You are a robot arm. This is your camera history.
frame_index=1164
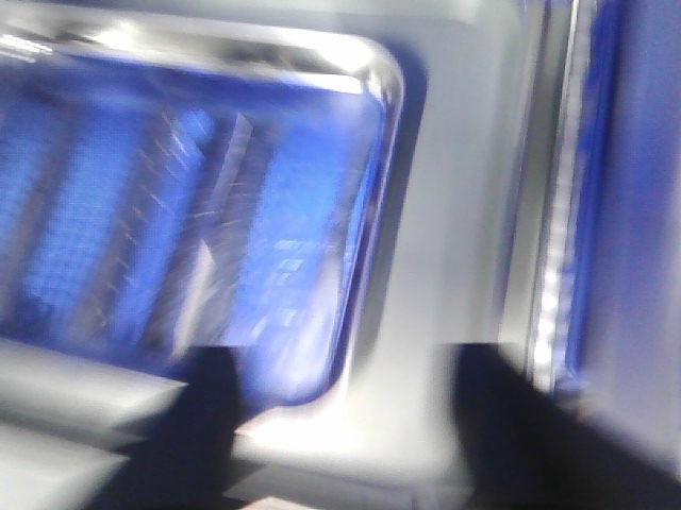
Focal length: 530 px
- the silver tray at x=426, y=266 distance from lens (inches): 9.6
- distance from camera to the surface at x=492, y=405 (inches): 3.7
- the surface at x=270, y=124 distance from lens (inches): 11.0
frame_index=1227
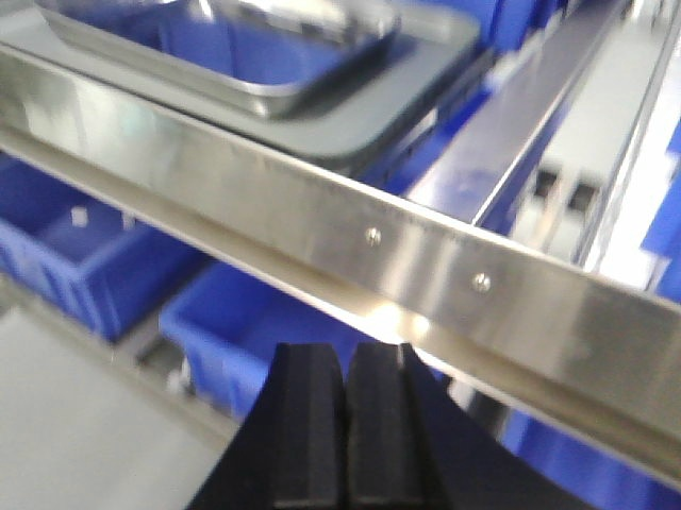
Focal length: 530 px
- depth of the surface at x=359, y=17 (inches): 17.7
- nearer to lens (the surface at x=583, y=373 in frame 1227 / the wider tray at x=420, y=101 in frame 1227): surface at x=583, y=373 in frame 1227
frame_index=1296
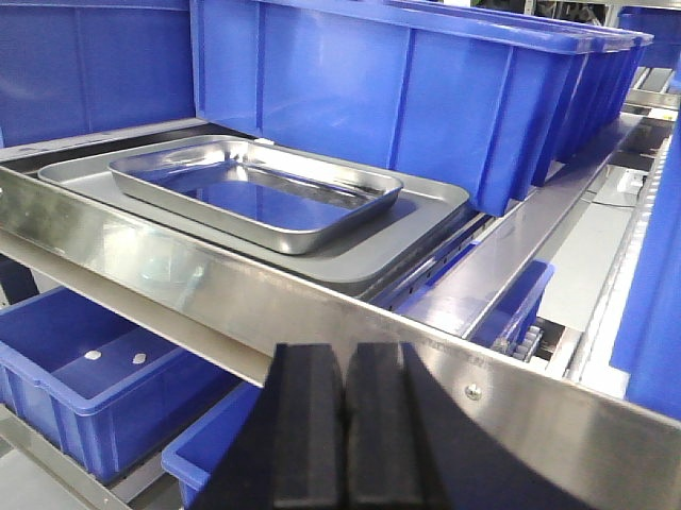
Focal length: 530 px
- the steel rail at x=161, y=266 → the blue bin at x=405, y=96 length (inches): 11.2
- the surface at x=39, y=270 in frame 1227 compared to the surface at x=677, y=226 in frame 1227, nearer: surface at x=677, y=226 in frame 1227
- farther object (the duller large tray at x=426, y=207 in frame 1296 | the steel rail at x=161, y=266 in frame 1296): duller large tray
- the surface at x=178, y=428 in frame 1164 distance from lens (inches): 3.4
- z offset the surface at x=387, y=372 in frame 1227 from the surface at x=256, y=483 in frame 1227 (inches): 1.2
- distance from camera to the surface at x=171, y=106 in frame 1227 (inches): 13.0
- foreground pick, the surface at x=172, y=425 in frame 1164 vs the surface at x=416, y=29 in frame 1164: surface at x=172, y=425 in frame 1164
